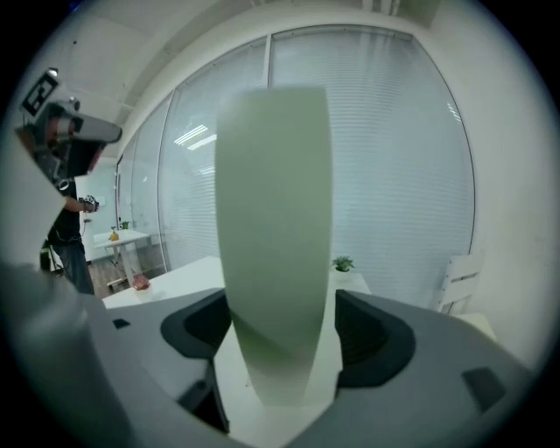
Operator: is point (173,213) behind point (168,290) depth-wise
Robot: Yes
Operator: How far into the scene is point (338,242), counting from the camera, in mm? Tell me briefly.
Robot: In camera coordinates, point (338,242) has a depth of 509 millimetres.
Operator: Next, the distance between point (362,193) and point (338,242). Use mm. Tell me briefly.
Robot: The real-world distance between point (362,193) and point (338,242) is approximately 218 millimetres.
Operator: How far off is point (173,213) from point (334,154), in mm? Tell me briefly.
Robot: The vector from point (334,154) to point (173,213) has a length of 1107 millimetres.
Operator: What's the depth of point (353,113) in this frame, in mm? Tell me briefly.
Robot: Point (353,113) lies at roughly 423 millimetres from the camera.
Operator: In this picture, how far from the camera is point (362,193), in mm? Tell me briefly.
Robot: Measured from the camera, point (362,193) is 460 millimetres away.
Operator: What distance is point (334,154) from the camera at, in mm? Tell me briefly.
Robot: Measured from the camera, point (334,154) is 474 millimetres away.
Operator: Tell me if point (346,286) is beyond 200 millimetres from the camera.
Robot: Yes
